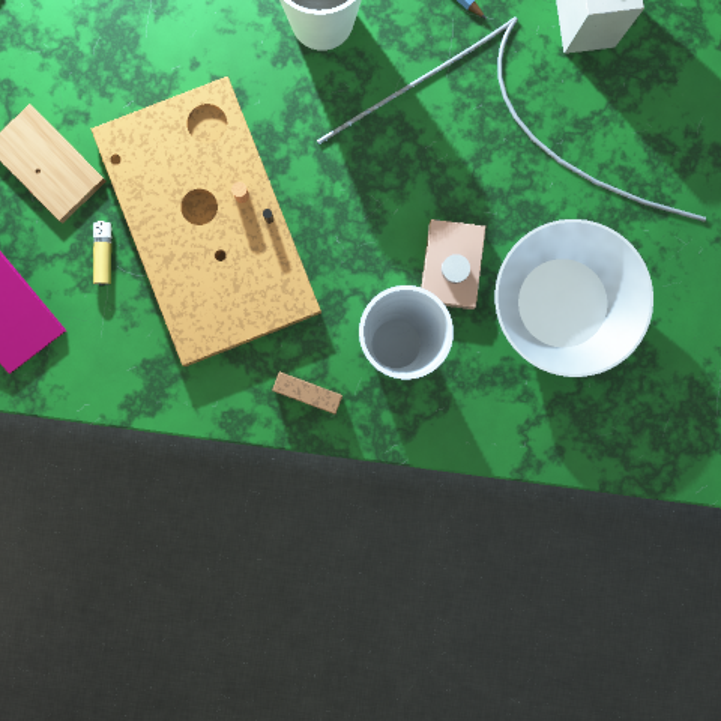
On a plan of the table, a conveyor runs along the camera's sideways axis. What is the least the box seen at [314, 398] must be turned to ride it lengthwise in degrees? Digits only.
20
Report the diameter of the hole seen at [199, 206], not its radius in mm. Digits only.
30
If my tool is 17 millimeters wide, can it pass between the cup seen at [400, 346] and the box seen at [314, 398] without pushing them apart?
yes
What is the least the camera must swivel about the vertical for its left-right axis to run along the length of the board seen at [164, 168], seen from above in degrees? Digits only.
68
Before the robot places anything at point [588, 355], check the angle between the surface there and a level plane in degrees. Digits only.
56
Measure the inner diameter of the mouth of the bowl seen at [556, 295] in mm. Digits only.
119
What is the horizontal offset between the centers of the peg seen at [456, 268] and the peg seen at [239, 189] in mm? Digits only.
182
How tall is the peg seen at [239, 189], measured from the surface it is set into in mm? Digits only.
21
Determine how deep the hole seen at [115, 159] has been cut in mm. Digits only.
5
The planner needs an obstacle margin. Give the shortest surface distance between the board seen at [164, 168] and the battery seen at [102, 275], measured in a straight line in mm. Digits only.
13
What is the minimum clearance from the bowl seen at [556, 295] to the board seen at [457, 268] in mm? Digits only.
23
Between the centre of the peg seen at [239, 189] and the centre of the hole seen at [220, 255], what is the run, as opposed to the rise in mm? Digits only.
52
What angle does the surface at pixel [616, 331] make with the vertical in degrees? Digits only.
34
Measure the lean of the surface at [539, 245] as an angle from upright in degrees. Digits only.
34
